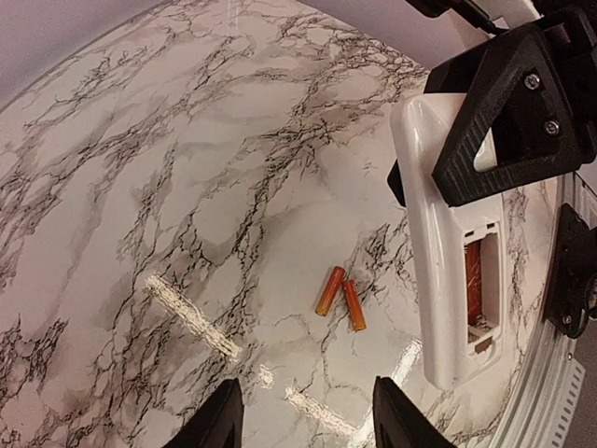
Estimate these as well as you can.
distance from camera to the spot at (x=472, y=420) ... 230 mm
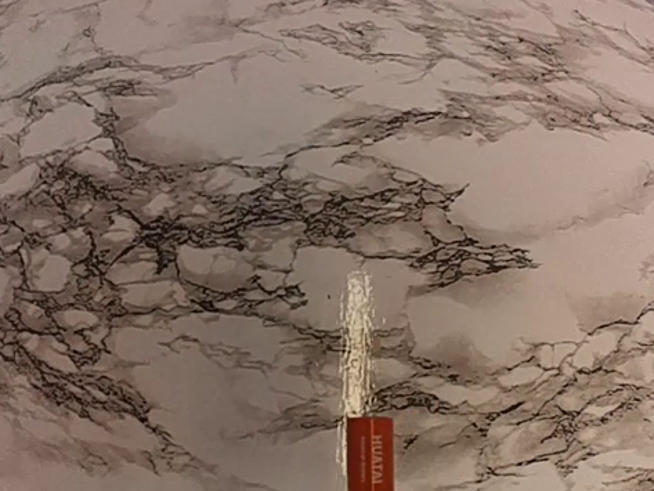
distance from camera to the spot at (x=516, y=168) ... 256 mm
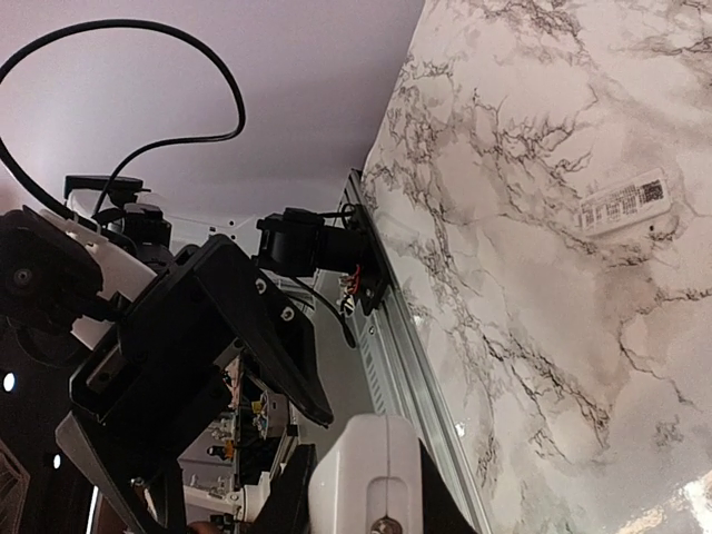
distance from camera to the spot at (x=490, y=373) ... 257 mm
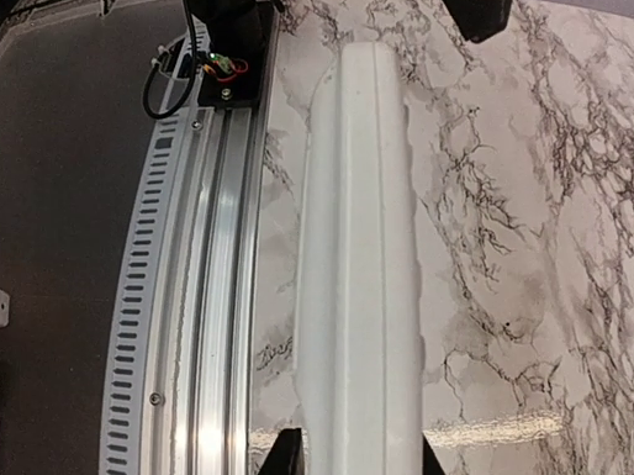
distance from camera to the spot at (x=456, y=12) ... 122 mm
